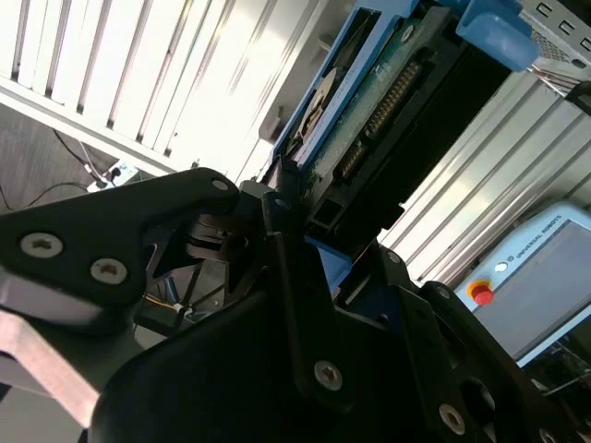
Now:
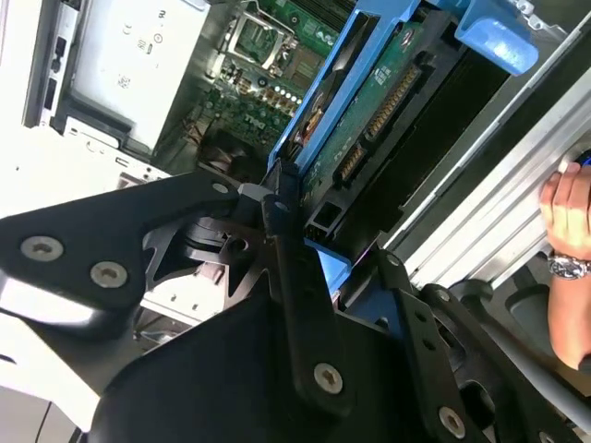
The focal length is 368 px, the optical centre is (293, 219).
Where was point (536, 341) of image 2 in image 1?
out of view
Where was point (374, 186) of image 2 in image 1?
moved
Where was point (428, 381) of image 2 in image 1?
on the gripper
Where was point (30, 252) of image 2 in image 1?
on the gripper
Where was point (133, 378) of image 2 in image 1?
on the gripper
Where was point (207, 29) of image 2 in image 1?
out of view
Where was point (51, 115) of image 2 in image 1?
out of view
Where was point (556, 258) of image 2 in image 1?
out of view
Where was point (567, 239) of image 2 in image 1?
out of view
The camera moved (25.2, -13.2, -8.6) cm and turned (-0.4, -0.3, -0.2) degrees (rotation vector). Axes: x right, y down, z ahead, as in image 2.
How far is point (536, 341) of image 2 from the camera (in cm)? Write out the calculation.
In image 1: out of view, so can't triangulate
Depth by eye ≈ 71.3 cm
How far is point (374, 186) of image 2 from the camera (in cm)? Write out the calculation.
In image 1: it moved, so can't triangulate
Depth by eye ≈ 11.5 cm
